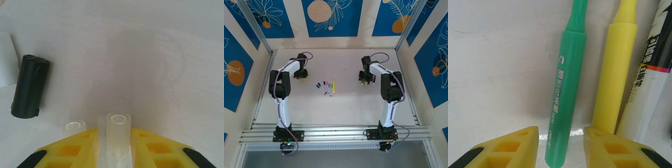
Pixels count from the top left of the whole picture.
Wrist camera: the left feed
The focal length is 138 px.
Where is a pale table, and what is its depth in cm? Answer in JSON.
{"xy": [147, 70], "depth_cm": 8.3}
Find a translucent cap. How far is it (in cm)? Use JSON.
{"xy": [118, 134], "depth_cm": 9.0}
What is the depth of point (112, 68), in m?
0.085
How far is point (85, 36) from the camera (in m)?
0.082
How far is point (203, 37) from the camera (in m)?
0.075
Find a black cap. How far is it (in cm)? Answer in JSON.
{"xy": [29, 85], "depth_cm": 8.0}
